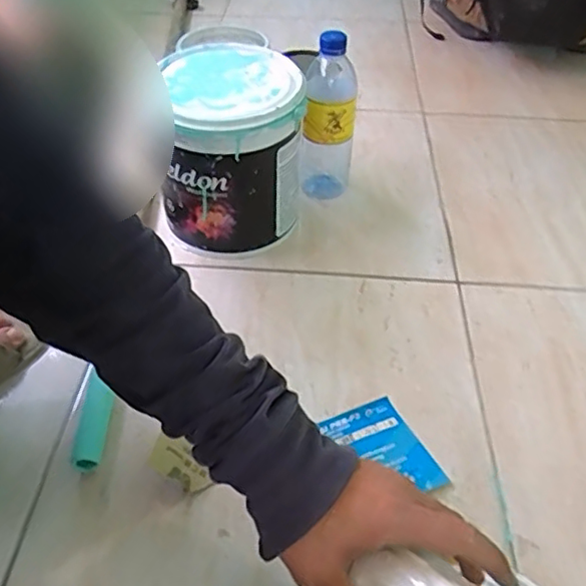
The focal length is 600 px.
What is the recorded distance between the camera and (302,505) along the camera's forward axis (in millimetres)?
337

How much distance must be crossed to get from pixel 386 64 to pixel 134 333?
3.252 ft

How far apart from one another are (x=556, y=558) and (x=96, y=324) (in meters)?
0.41

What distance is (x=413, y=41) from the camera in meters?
1.24

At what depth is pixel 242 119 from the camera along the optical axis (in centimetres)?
59.8

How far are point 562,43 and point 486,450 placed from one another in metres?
0.89

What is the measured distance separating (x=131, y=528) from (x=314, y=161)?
532 millimetres

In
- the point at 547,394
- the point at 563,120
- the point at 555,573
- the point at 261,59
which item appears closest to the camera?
the point at 555,573

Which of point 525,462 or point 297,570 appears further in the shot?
point 525,462

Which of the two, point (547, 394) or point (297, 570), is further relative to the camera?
point (547, 394)

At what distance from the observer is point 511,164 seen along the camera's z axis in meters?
0.89

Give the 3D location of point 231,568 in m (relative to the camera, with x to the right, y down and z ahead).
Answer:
(-0.049, 0.219, 0.489)

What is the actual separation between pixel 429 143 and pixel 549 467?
54.4 centimetres

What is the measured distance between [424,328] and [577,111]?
64.0cm

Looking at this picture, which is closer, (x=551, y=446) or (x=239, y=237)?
(x=551, y=446)

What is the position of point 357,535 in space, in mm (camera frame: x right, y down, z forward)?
(34, 130, 331)

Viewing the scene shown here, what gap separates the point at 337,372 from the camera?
2.025ft

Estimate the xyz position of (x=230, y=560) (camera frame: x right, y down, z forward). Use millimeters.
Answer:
(-51, 214, 492)

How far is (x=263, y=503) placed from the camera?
13.69 inches

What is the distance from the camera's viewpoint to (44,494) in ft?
1.68

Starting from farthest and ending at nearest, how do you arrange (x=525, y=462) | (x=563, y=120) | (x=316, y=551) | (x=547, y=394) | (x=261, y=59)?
1. (x=563, y=120)
2. (x=261, y=59)
3. (x=547, y=394)
4. (x=525, y=462)
5. (x=316, y=551)

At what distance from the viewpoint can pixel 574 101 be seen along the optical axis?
3.566ft

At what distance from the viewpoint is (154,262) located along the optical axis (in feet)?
1.11
